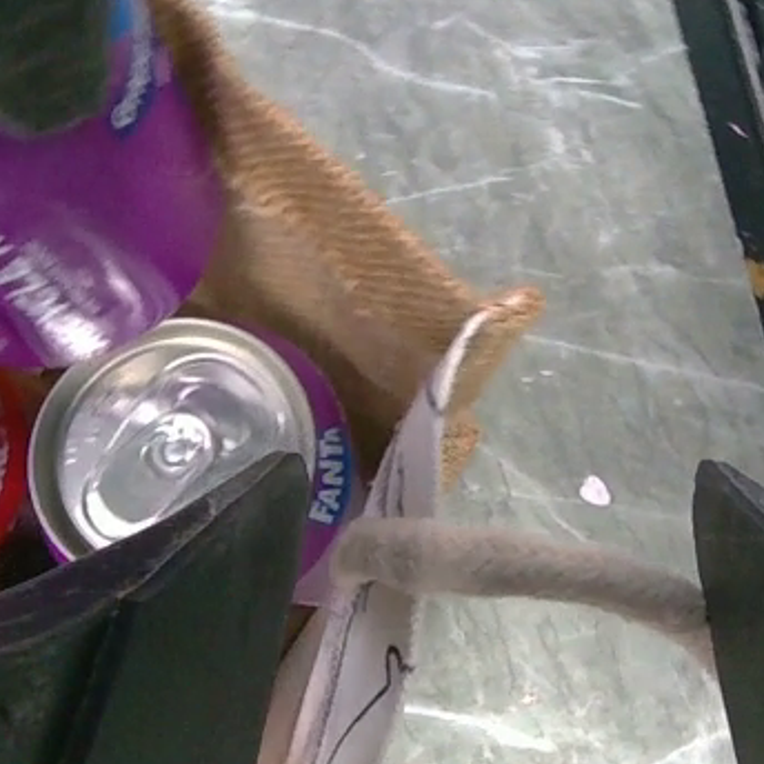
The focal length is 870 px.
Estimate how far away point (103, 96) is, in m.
0.11
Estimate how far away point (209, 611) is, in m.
0.10
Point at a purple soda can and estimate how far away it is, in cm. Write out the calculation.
Pixel: (152, 423)
Opposite edges: (36, 423), (355, 480)
Size in the image = √((355 - 36)² + (480 - 423)²) = 324 px
Actual size ≈ 6.2 cm
Depth = focal length × actual size / size in the image = 870 × 6.2 / 324 = 16.6 cm
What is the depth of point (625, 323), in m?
0.30
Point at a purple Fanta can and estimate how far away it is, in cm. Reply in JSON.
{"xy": [29, 254], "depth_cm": 12.6}
